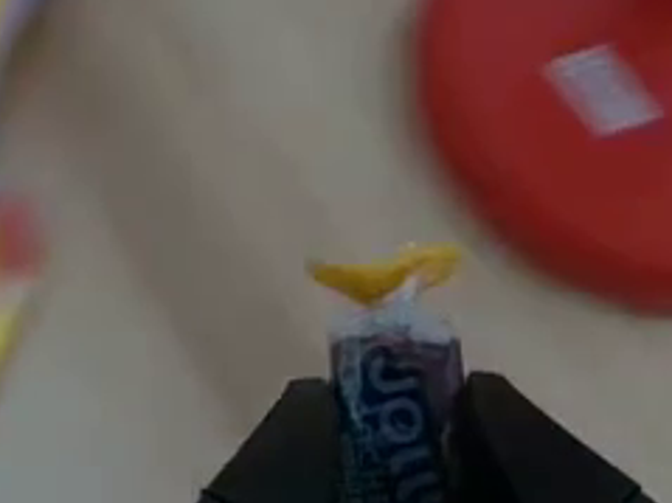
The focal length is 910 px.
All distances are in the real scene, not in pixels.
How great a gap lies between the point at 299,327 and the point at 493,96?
8.1 centimetres

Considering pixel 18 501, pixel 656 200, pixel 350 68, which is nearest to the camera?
pixel 18 501

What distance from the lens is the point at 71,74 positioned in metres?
0.27

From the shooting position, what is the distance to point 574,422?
9.70 inches

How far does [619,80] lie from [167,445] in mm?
156

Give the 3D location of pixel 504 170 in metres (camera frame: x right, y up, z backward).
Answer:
(0.044, 0.022, -0.245)

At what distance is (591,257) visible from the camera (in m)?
0.24

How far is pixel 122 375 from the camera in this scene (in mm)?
237

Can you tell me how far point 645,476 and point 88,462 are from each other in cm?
14.4

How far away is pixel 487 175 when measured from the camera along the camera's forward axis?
0.815ft

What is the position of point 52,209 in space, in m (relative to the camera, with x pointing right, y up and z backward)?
(-0.080, 0.012, -0.252)

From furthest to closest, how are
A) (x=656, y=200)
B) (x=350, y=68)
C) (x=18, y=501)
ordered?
(x=350, y=68) > (x=656, y=200) > (x=18, y=501)

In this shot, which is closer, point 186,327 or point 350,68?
point 186,327

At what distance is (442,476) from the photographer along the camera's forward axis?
96mm

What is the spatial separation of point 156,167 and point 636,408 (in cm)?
14.8

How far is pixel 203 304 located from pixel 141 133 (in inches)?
2.19

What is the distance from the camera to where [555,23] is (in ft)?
0.85

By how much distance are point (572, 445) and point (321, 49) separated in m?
0.21

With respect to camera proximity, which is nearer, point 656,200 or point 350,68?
point 656,200

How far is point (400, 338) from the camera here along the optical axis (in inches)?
3.98

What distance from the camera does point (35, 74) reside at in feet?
0.88

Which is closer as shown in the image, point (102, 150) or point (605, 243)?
point (605, 243)

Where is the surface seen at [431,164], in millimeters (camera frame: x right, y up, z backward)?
(28, 25, -269)
